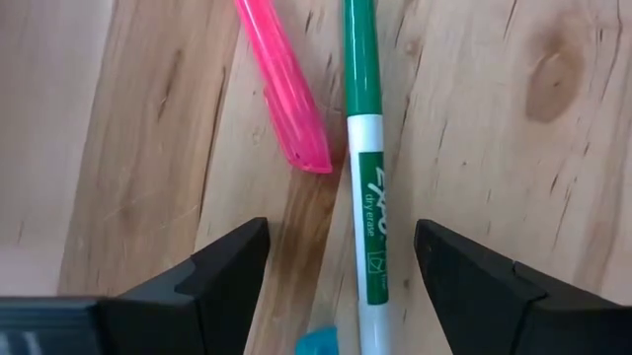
Operator: which way from the pink marker seen at 286,89 is the gripper in the image, left or right?
Robot: right
Operator: From the pink marker seen at 286,89, which vertical direction in the image leads to the green-and-white marker seen at 365,197? Say up or down.
Robot: down
